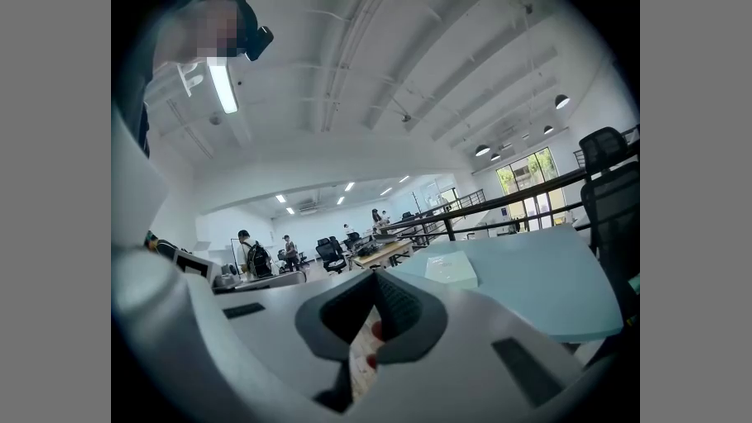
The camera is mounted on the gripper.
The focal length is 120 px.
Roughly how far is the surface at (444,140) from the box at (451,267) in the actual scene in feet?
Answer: 19.0 feet.
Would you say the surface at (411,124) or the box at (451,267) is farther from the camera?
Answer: The surface at (411,124).
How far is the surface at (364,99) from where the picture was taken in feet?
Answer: 7.2 feet.
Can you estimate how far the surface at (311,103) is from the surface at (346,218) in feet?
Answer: 16.4 feet.
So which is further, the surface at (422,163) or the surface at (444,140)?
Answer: The surface at (444,140).
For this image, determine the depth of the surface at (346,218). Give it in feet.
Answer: 20.0 feet.
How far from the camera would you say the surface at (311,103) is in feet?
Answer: 5.8 feet.
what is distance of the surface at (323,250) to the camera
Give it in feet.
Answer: 9.8 feet.
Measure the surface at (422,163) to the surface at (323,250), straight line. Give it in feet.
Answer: 12.9 feet.
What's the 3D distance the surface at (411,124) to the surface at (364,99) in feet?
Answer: 6.2 feet.
